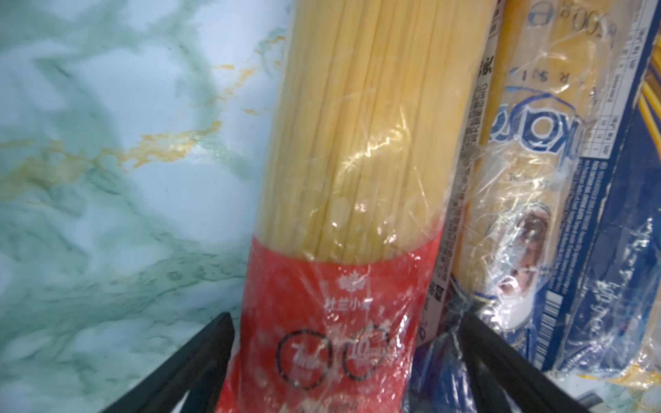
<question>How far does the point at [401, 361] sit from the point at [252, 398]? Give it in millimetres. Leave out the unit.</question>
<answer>57</answer>
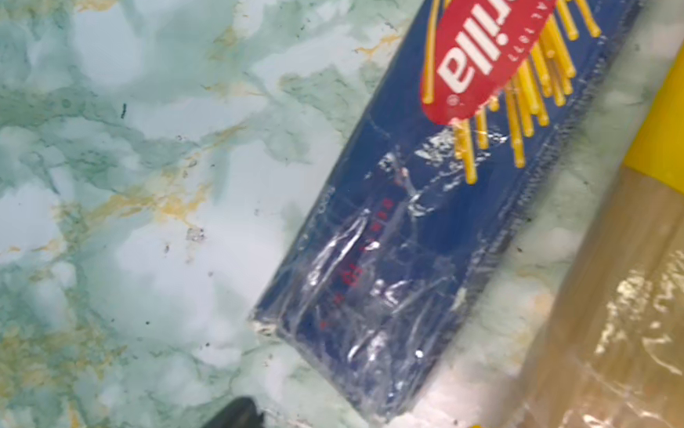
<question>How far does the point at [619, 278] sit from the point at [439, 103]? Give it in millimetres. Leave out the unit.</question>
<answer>79</answer>
